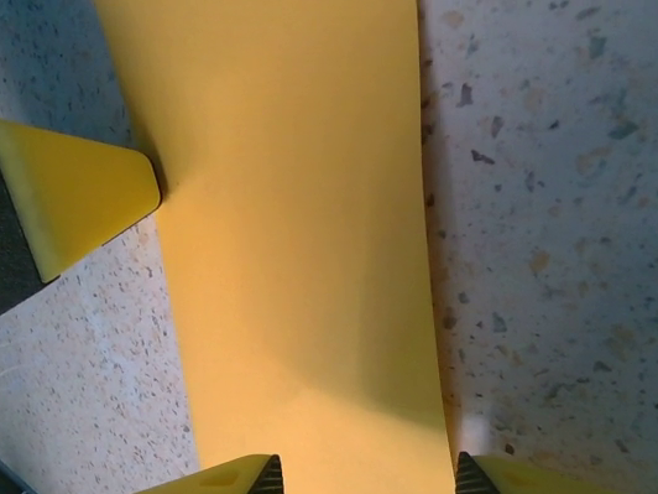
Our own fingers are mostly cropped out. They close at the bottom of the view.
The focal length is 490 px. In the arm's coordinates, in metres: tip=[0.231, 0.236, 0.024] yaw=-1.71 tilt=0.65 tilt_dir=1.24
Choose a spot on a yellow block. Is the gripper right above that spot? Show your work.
Yellow block: pixel (79, 191)
Going straight down, the gripper lands at: (417, 434)
Offset right in the image: about -0.073 m
Offset up in the image: about 0.050 m
Image right, in the arm's axes = (cos(yaw), sin(yaw)) = (cos(-1.71), sin(-1.71)) = (-0.139, -0.990)
Image up, in the arm's axes = (-sin(yaw), cos(yaw)) = (0.990, -0.139)
Move = offset right * image right + offset up * image up = -0.073 * (-0.139, -0.990) + 0.050 * (0.990, -0.139) = (0.060, 0.065) m
Target = tip + move = (0.231, 0.236) + (0.060, 0.065) = (0.291, 0.301) m
Length of the move = sqrt(0.060^2 + 0.065^2) = 0.088 m
Lined up (within 0.02 m)? 0.088 >= 0.02, so no
